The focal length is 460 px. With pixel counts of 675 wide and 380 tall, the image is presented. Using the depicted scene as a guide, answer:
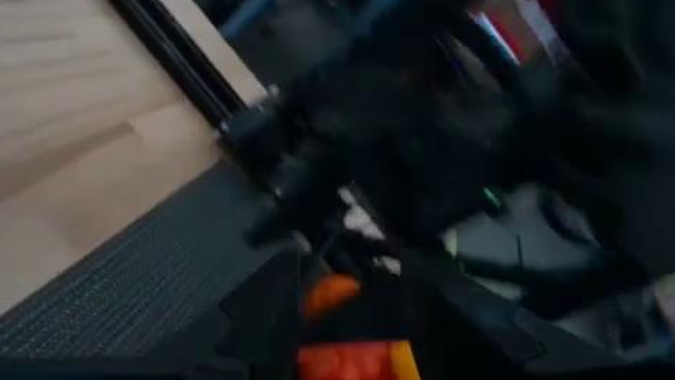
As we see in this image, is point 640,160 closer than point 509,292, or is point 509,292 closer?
point 640,160

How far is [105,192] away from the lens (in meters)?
0.417

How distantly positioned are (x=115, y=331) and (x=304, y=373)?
15.4 centimetres

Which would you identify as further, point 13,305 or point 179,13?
point 179,13

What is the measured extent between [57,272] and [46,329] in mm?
46

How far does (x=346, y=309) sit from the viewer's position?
22.6 cm

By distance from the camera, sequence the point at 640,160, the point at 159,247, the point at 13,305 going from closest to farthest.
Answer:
the point at 640,160 < the point at 13,305 < the point at 159,247

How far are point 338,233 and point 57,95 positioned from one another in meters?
0.358

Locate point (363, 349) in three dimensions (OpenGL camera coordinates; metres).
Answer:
(0.020, -0.127, -0.365)

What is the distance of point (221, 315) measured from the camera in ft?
0.230

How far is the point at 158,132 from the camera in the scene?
0.512 metres

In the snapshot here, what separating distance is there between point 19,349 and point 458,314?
0.337 metres

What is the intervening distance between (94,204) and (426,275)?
0.390 meters

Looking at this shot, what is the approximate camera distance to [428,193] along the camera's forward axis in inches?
9.46

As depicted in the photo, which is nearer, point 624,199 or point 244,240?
point 624,199

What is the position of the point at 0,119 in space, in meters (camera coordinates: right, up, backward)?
(-0.288, 0.060, -0.374)

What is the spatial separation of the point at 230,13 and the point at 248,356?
2.513 metres

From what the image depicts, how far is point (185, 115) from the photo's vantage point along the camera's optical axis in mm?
565

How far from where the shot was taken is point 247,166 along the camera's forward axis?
0.594 metres

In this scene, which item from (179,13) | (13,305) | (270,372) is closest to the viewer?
(270,372)

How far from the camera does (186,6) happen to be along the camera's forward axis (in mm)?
696

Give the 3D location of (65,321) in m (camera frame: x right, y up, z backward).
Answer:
(-0.203, -0.098, -0.330)

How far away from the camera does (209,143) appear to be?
0.570 m
